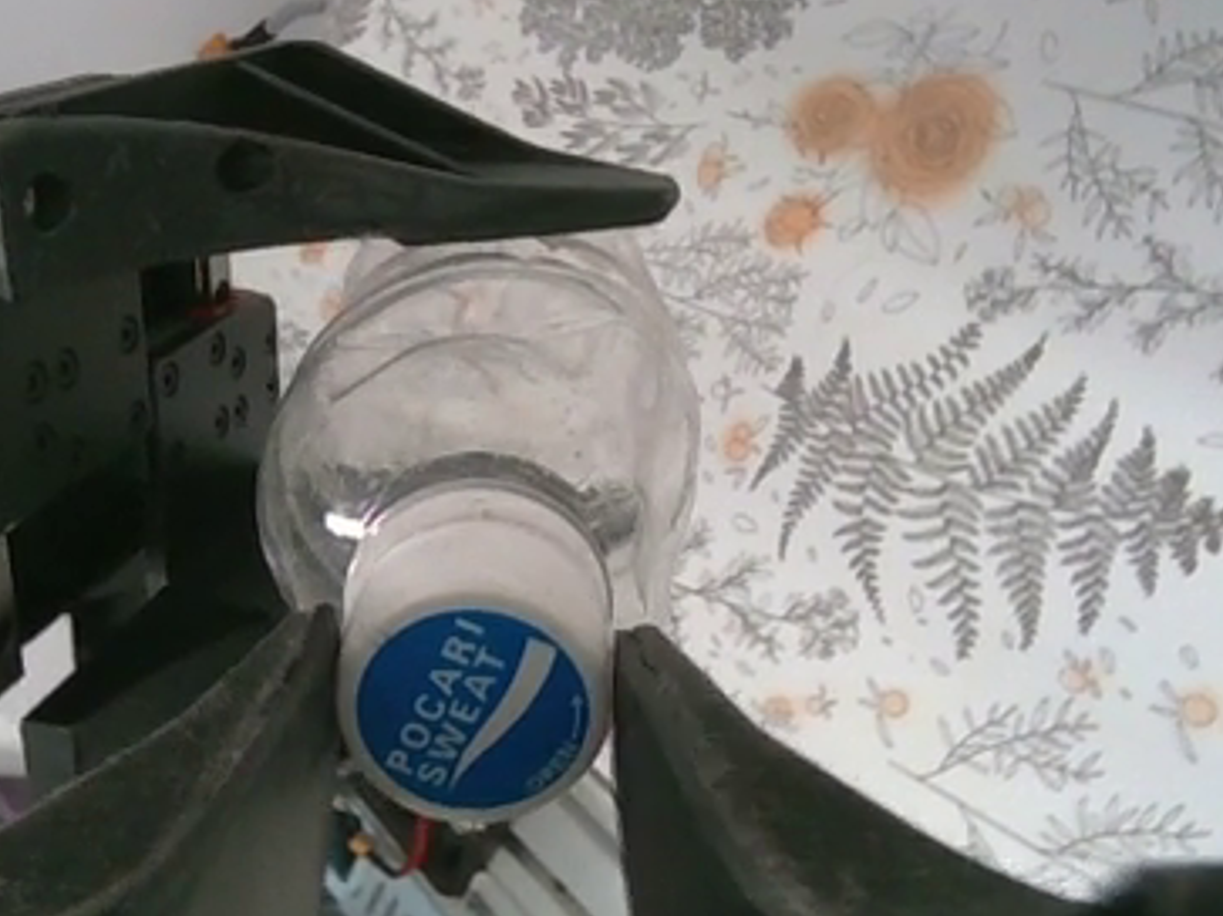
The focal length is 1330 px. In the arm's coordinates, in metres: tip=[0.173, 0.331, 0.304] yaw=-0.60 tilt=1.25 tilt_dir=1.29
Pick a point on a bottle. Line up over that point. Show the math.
Bottle: pixel (486, 429)
Spot straight below the gripper: (472, 643)
Gap right in the image ~ -0.010 m
Gap up in the image ~ 0.030 m
Image right, in the arm's axes = (cos(yaw), sin(yaw)) = (cos(-0.60), sin(-0.60)) = (0.825, -0.565)
Image up, in the arm's axes = (-sin(yaw), cos(yaw)) = (0.565, 0.825)
Move = gap right * image right + gap up * image up = -0.010 * (0.825, -0.565) + 0.030 * (0.565, 0.825) = (0.009, 0.030) m
Target = tip + move = (0.173, 0.331) + (0.009, 0.030) = (0.182, 0.361) m
Length of the move = sqrt(0.009**2 + 0.030**2) = 0.031 m
Lined up before moving (within 0.02 m)? 0.031 >= 0.02, so no
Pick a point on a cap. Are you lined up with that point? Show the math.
Cap: pixel (476, 611)
Spot straight below the gripper: (472, 643)
Gap right in the image ~ 0.010 m
Gap up in the image ~ 0.002 m
Image right, in the arm's axes = (cos(yaw), sin(yaw)) = (cos(-0.60), sin(-0.60)) = (0.825, -0.565)
Image up, in the arm's axes = (-sin(yaw), cos(yaw)) = (0.565, 0.825)
Move = gap right * image right + gap up * image up = 0.010 * (0.825, -0.565) + 0.002 * (0.565, 0.825) = (0.009, -0.004) m
Target = tip + move = (0.173, 0.331) + (0.009, -0.004) = (0.182, 0.327) m
Length of the move = sqrt(0.009**2 + (-0.004)**2) = 0.010 m
Lined up (within 0.02 m)? 0.010 < 0.02, so yes
